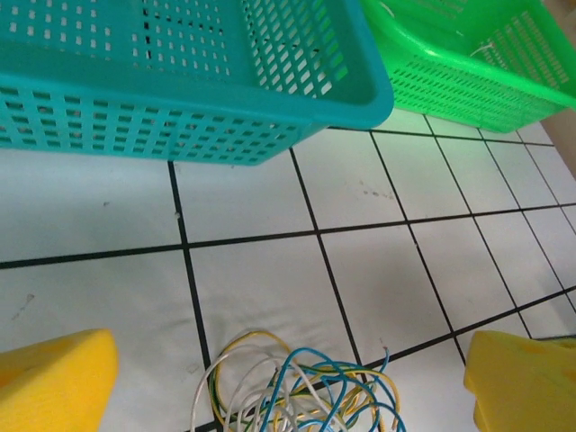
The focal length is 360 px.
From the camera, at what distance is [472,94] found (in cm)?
36.0

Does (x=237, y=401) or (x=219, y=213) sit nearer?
(x=237, y=401)

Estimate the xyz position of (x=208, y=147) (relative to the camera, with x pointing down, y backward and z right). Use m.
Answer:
(-0.043, -0.215, -0.047)

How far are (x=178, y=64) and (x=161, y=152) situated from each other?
9.6cm

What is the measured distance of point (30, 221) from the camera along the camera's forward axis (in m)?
0.186

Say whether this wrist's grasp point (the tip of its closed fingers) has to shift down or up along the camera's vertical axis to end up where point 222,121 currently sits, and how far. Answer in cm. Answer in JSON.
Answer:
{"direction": "up", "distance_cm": 8.3}

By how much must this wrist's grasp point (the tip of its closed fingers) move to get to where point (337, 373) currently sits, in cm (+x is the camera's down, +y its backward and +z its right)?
(5.9, -11.9, 2.9)

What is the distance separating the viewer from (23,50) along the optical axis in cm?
11.1

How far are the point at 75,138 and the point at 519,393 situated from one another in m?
0.209

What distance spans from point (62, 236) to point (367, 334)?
7.94 inches

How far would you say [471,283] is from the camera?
1.062 feet

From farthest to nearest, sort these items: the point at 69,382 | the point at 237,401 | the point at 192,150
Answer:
the point at 192,150 > the point at 237,401 > the point at 69,382

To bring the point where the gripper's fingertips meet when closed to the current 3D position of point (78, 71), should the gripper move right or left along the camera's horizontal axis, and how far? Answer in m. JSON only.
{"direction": "left", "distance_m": 0.070}

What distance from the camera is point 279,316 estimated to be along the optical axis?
22.7cm

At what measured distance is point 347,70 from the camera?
0.213 m

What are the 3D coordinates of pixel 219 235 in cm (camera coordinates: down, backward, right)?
(1.1, -23.2, -4.4)

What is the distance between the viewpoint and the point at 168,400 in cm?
18.0

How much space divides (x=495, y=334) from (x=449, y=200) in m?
0.306

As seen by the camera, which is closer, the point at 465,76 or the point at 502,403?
the point at 502,403

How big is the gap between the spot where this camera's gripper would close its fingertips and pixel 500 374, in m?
0.050

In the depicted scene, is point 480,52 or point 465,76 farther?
point 480,52

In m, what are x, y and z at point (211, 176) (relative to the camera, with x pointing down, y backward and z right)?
(-0.029, -0.248, -0.052)

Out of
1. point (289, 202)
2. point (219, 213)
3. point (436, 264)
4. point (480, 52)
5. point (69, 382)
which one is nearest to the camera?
point (69, 382)

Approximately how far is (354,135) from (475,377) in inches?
10.83

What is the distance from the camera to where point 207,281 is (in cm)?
21.6

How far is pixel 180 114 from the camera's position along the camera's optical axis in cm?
16.9

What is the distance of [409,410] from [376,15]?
280 mm
